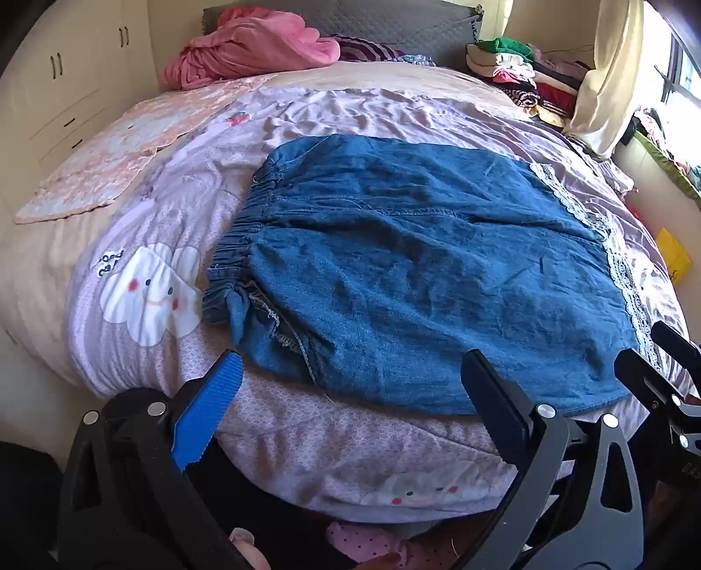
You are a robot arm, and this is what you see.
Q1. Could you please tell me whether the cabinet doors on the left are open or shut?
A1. The cabinet doors on the left are shut.

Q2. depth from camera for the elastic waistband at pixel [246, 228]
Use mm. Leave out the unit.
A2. 222

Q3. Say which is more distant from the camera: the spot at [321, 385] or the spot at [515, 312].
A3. spot at [515, 312]

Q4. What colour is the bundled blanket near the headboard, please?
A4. Pink.

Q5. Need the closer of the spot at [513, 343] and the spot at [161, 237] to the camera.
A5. spot at [513, 343]

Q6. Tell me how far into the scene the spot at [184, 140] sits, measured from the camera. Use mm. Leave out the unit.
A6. 407

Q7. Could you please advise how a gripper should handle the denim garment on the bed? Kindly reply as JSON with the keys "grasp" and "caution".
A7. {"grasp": "Pinch a fold of the denim fabric between the jaws and lift slowly", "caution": "Avoid pulling on the lace trim or catching the bedding underneath"}

